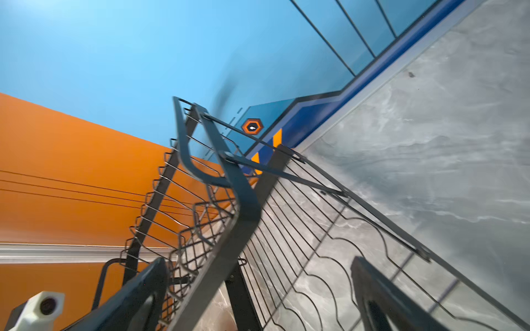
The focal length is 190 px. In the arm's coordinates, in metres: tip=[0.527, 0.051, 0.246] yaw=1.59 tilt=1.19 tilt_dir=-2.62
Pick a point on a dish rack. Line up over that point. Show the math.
Dish rack: pixel (315, 263)
Where the gripper would land: (407, 268)
Gap right in the picture ≈ -0.128 m
Gap up in the picture ≈ 0.005 m
Picture right, in the arm's axes = (cos(yaw), sin(yaw)) = (cos(1.59), sin(1.59)) = (-0.019, 1.000)
Picture up, in the arm's axes = (-sin(yaw), cos(yaw)) = (-1.000, -0.019)
Move = gap right × picture right + gap up × picture up = -0.128 × (-0.019, 1.000) + 0.005 × (-1.000, -0.019) = (-0.003, -0.128) m
Target = tip + move = (0.527, 0.051) + (-0.003, -0.128) = (0.524, -0.077) m
Distance to move = √((-0.003)² + (-0.128)²) = 0.128 m
Lined up before moving (within 0.02 m)? 0.128 ≥ 0.02, so no
